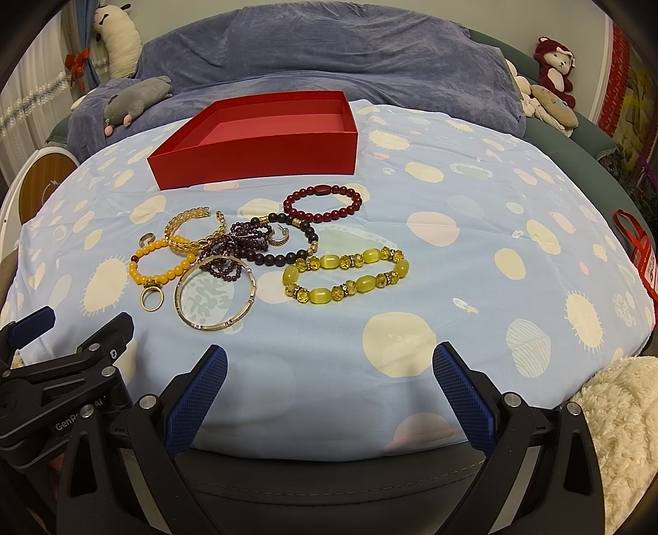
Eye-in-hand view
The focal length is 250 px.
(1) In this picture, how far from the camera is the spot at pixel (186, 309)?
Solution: 0.158 metres.
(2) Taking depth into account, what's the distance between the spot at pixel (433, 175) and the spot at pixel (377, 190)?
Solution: 0.086 metres.
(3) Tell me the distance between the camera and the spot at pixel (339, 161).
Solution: 0.244 metres.
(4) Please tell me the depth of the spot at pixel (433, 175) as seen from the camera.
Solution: 0.268 metres.
